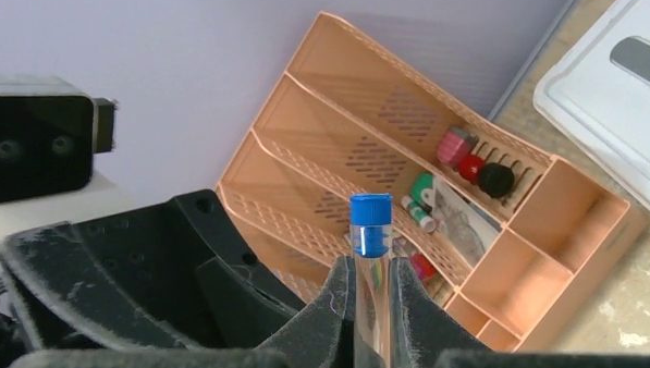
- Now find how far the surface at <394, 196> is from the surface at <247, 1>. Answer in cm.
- They're about 32.4 centimeters apart.
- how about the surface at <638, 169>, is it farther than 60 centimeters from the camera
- no
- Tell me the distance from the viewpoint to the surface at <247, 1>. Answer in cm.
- It's about 56.3 centimeters away.
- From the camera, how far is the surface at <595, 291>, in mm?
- Its depth is about 425 millimeters.
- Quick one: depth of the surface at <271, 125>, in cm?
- The surface at <271, 125> sits about 60.0 centimeters away.
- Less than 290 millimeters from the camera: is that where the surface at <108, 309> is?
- yes
